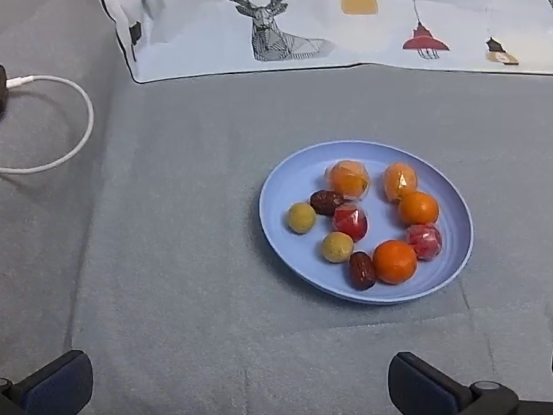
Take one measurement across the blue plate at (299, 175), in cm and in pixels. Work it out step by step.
Physical size ≈ 19.8 cm
Edges: (260, 191), (470, 252)
Size in the image = √((470 − 260)² + (252 − 191)²) = 219 px
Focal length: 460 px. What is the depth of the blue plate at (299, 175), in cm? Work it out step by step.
Depth = focal length × physical size / size in the image = 460 × 19.8 / 219 = 41.6 cm
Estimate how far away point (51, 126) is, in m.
0.337
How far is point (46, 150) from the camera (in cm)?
32.6
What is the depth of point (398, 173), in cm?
41.8
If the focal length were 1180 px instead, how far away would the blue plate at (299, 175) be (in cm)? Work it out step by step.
Depth = focal length × physical size / size in the image = 1180 × 19.8 / 219 = 106.7 cm
